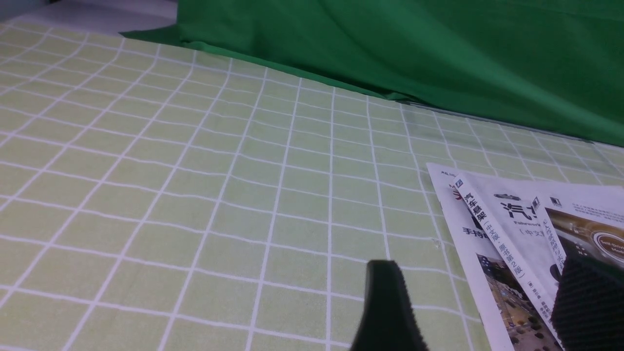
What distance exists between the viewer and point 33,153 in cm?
40.6

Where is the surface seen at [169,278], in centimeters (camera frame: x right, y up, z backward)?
(-10.3, -7.0, -31.5)

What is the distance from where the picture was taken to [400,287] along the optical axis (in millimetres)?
101

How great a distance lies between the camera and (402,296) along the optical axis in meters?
0.098

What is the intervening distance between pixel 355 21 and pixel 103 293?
1.555 feet

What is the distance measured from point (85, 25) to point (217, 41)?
0.683 ft

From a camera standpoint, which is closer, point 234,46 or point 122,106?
point 122,106

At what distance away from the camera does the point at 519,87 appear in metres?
0.631

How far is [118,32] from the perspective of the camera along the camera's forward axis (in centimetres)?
68.1

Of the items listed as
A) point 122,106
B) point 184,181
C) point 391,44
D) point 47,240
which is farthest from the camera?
point 391,44

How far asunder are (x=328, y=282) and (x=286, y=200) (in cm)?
10.3

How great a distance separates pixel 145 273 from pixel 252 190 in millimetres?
132

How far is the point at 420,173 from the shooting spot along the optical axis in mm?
501

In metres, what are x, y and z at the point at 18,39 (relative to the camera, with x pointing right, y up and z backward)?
(-0.405, 0.194, -0.603)

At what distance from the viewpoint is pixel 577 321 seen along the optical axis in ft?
0.355

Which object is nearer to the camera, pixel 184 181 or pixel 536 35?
pixel 184 181

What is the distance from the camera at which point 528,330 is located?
0.331 m

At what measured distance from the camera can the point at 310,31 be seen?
0.633 metres

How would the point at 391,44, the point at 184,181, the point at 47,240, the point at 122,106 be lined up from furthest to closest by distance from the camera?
the point at 391,44 → the point at 122,106 → the point at 184,181 → the point at 47,240

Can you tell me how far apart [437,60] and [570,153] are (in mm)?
226

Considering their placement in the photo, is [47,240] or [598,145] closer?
[47,240]

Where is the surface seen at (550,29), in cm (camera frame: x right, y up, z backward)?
(31.2, 20.0, -58.5)

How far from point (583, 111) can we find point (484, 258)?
1.263 feet
